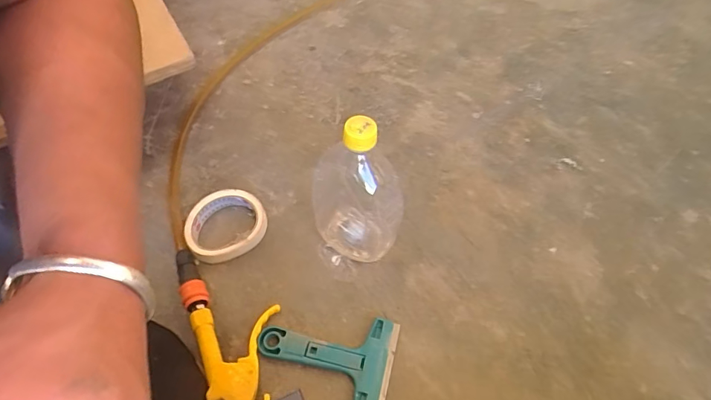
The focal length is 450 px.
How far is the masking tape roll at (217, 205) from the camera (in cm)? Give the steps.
Edge pixels: (183, 226), (267, 226)
Actual size: about 10.5 cm
Apparent size = 267 - 183 = 84 px
Depth = focal length * actual size / apparent size = 450 * 10.5 / 84 = 56.2 cm
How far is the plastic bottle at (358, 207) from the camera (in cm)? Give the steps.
Edge pixels: (348, 118), (373, 262)
Actual size: about 15.6 cm
Apparent size = sqrt((373 - 348)^2 + (262 - 118)^2) = 146 px
Depth = focal length * actual size / apparent size = 450 * 15.6 / 146 = 48.1 cm
